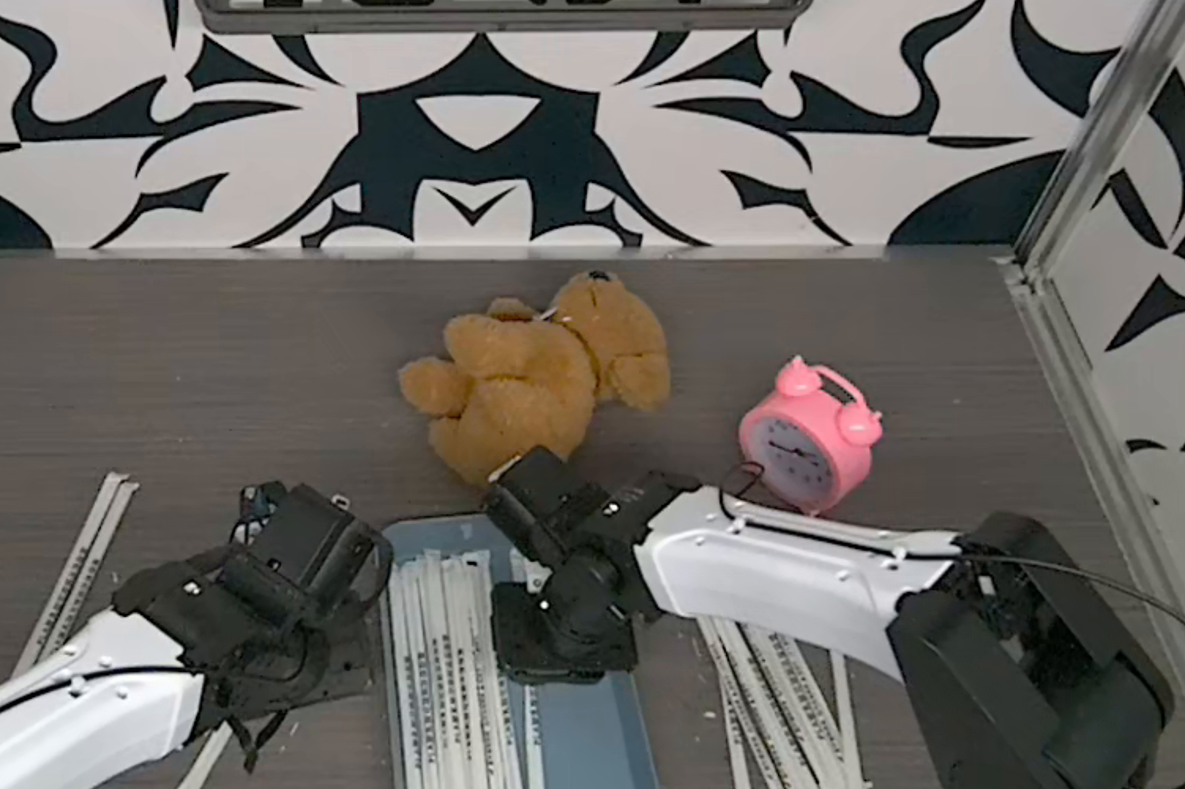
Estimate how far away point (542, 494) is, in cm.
76.8
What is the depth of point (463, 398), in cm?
104.5
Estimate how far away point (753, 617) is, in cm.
62.8
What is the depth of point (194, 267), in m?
1.242
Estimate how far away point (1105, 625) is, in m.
0.532
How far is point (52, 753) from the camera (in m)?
0.512
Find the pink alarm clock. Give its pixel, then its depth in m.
(813, 422), 0.981 m
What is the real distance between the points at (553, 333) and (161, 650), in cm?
54.5
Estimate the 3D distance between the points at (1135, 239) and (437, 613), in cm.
74.6
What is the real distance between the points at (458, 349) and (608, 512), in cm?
31.1
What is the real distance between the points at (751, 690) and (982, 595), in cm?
39.4
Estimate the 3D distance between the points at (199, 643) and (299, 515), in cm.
10.5
